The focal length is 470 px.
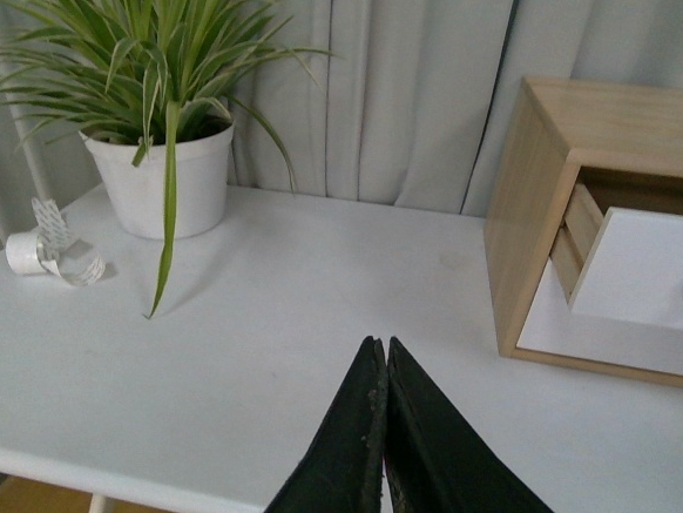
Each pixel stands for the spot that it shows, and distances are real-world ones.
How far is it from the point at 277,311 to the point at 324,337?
6.2cm

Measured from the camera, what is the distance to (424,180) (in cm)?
67.0

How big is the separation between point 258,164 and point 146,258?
239 mm

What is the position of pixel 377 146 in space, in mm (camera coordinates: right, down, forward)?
(50, -154, 660)

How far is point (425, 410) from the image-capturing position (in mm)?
75

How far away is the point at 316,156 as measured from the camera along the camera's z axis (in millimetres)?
685

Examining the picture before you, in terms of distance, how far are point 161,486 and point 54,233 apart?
397mm

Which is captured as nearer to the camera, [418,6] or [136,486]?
[136,486]

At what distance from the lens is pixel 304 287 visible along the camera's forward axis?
0.53 metres

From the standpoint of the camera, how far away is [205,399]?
0.39m

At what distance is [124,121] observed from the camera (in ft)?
1.65

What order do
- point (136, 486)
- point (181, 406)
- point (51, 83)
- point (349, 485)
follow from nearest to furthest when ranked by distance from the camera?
1. point (349, 485)
2. point (136, 486)
3. point (181, 406)
4. point (51, 83)

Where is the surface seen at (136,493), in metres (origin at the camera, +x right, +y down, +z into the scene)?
(-0.146, 0.169, 0.324)

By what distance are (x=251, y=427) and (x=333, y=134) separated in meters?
0.42

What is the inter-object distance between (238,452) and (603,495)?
0.892 feet

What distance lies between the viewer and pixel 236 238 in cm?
61.0

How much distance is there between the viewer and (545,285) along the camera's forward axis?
398mm

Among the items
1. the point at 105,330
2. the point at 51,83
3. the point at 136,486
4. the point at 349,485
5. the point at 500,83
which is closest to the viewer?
the point at 349,485

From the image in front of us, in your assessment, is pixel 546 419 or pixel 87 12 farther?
pixel 87 12

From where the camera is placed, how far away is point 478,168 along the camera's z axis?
64.0 centimetres

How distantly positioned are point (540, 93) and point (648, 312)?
0.27 metres

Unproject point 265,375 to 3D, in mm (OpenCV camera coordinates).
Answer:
(-68, 107, 419)

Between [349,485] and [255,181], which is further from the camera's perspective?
[255,181]
